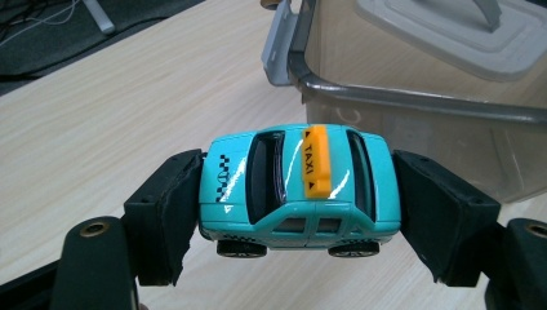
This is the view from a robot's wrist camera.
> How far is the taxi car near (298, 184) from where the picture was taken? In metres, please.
~0.068 metres
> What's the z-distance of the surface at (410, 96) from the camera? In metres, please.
~0.153 metres
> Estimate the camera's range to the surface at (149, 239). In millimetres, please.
~64 millimetres
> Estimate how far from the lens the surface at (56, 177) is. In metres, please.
~0.285 metres
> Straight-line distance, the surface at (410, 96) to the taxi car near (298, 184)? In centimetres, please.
~11.6 centimetres
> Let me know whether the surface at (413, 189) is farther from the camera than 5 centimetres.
yep
